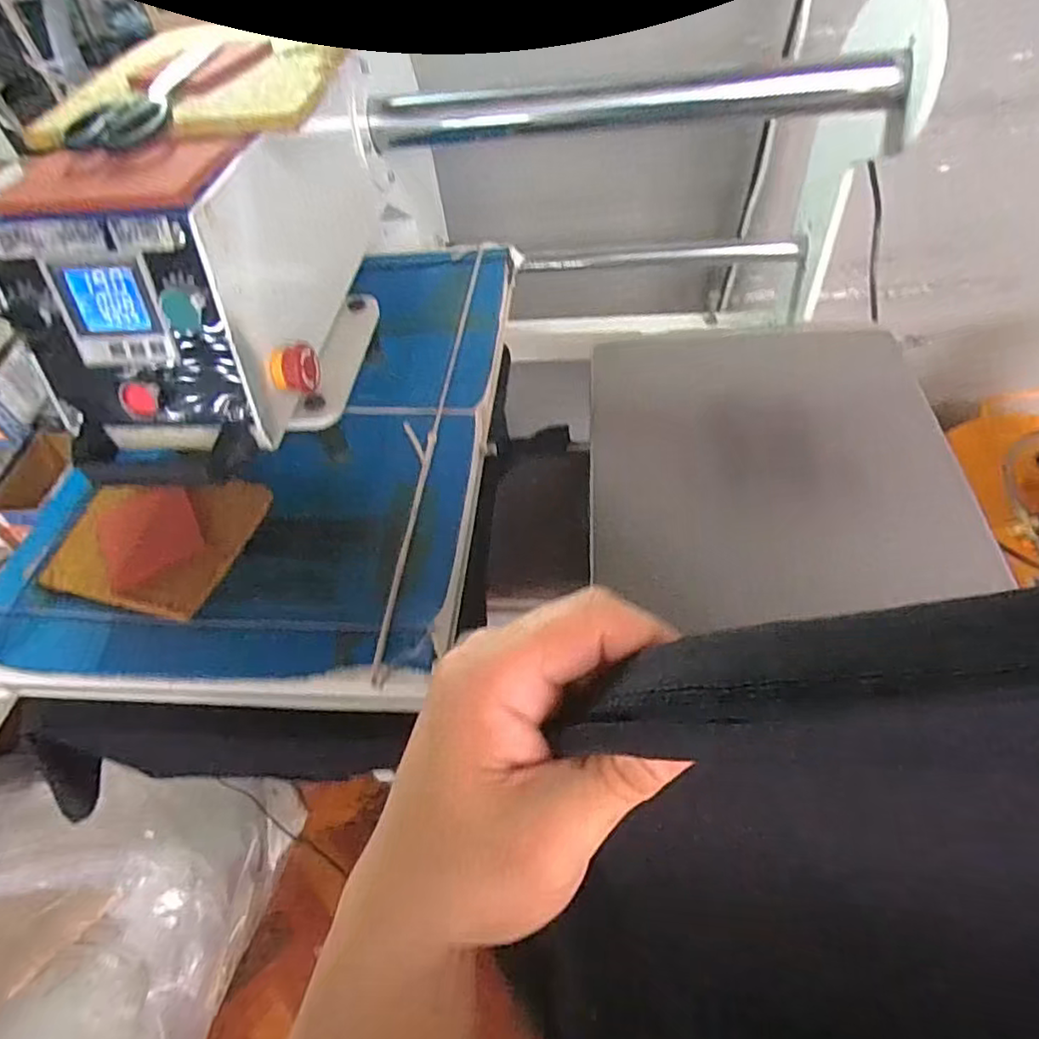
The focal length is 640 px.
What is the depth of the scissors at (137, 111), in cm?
46.8
